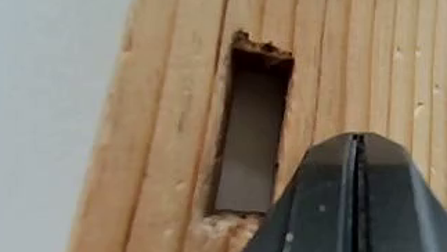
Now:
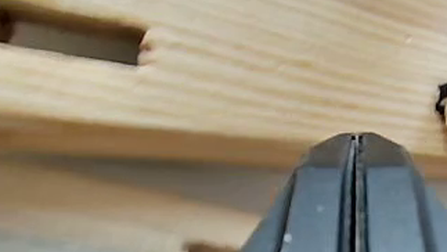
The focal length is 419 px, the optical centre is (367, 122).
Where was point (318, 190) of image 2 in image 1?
on the gripper
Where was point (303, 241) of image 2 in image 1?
on the gripper
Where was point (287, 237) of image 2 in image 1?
on the gripper
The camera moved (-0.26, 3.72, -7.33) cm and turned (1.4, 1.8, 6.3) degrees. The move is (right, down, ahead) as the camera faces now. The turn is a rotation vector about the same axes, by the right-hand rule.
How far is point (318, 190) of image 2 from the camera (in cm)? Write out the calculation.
In image 1: it moves with the camera, so can't triangulate
Depth by eye ≈ 7.2 cm
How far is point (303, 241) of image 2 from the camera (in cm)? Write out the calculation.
In image 1: it moves with the camera, so can't triangulate
Depth by eye ≈ 6.3 cm
